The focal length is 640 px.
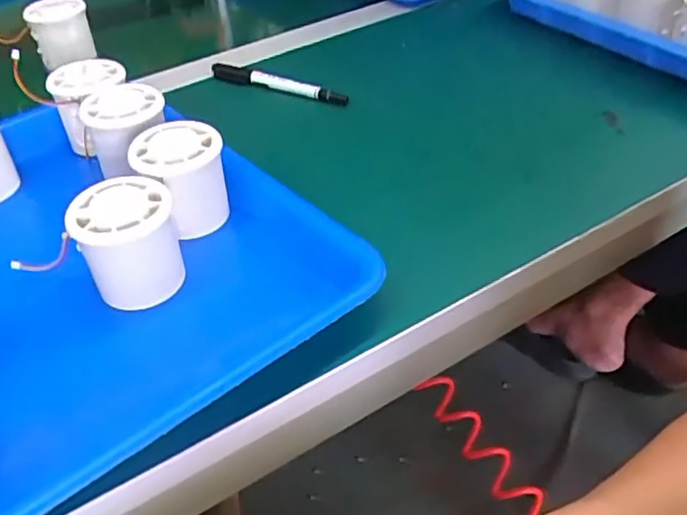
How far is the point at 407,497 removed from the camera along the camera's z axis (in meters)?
1.071

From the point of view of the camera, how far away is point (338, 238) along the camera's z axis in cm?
36.9

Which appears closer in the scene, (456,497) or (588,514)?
(588,514)

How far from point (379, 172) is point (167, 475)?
15.74 inches

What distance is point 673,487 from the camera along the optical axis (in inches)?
13.70

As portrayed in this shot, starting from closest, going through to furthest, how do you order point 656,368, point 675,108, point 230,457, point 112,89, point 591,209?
point 230,457, point 112,89, point 675,108, point 591,209, point 656,368

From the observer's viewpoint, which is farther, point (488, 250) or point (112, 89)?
point (488, 250)

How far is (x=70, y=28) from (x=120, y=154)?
9.33 inches

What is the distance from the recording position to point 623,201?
0.638 metres

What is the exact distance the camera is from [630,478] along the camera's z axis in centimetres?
35.1

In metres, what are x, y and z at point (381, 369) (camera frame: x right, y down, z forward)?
(0.021, 0.060, 0.346)

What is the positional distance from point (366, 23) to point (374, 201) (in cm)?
18.1

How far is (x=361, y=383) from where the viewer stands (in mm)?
344

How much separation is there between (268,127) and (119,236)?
282 millimetres

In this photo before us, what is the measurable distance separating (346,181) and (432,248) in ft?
0.383

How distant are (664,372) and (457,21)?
31.01 inches

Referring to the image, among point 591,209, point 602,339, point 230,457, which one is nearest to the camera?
point 230,457

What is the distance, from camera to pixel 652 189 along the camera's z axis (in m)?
0.625

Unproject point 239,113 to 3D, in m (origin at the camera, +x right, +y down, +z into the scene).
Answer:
(-0.094, -0.131, 0.576)

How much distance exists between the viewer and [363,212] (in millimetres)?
641

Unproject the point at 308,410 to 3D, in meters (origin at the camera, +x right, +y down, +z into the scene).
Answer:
(-0.018, 0.079, 0.329)

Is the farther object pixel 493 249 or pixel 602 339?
pixel 602 339

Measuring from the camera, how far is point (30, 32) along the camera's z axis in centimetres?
59.2
